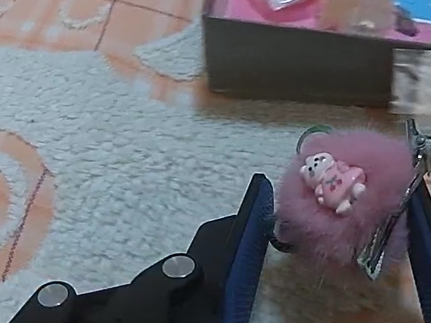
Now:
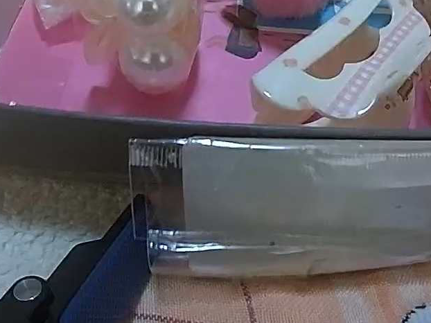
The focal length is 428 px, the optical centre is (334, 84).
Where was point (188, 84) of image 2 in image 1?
hidden
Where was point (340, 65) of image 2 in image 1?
out of view
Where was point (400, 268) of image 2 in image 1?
out of view
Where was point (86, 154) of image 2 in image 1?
[349, 70]
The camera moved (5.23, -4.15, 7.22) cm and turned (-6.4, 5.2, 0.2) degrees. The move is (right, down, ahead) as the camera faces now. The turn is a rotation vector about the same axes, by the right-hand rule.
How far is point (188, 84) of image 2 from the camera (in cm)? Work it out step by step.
Match in image 1: hidden, so can't triangulate
Depth by eye ≈ 13.9 cm
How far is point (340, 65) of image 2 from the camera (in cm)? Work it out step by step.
Match in image 1: out of view, so can't triangulate
Depth by eye ≈ 12.7 cm
